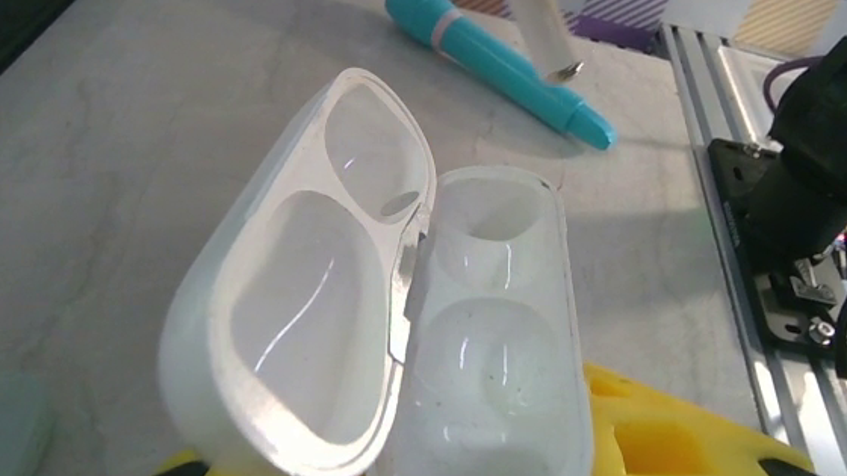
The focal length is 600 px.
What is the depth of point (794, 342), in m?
0.36
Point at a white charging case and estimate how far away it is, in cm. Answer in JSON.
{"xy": [338, 346], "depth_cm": 5.9}
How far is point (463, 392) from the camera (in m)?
0.06
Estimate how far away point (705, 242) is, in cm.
41.8
